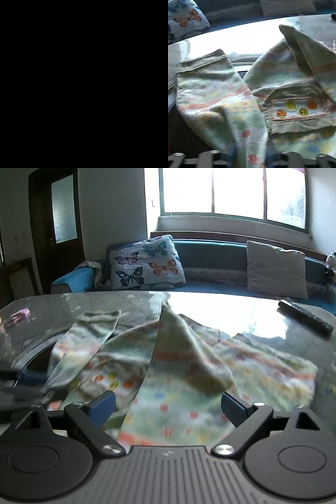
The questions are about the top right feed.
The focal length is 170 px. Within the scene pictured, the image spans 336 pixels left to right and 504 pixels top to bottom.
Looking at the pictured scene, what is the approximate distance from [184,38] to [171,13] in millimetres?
298

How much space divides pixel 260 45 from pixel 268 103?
0.178 metres

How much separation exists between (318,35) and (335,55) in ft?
0.538

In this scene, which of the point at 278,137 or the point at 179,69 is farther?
the point at 179,69

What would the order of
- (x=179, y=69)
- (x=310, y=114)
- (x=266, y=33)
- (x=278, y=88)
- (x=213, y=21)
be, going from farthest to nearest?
(x=213, y=21), (x=266, y=33), (x=179, y=69), (x=278, y=88), (x=310, y=114)

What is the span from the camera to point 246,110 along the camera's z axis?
0.613ft

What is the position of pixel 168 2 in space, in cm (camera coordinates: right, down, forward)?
(-77.1, -79.5, 130.8)

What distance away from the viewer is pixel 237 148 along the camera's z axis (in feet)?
0.499

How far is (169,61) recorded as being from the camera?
0.361m

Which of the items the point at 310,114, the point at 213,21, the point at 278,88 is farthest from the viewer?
the point at 213,21

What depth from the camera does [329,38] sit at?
14.55 inches

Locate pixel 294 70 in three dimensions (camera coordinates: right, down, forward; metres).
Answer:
(0.070, -0.023, 0.272)

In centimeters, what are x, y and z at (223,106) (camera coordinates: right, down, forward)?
(-3.4, 2.7, 19.7)

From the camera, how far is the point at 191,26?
134.9 centimetres

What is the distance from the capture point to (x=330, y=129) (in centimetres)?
17.5

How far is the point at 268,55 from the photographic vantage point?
0.289 meters

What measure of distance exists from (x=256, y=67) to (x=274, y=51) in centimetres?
5.3

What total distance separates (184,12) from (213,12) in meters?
0.342

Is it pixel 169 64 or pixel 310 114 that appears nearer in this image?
pixel 310 114

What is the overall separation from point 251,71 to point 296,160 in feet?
0.632

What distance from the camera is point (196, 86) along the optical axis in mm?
267
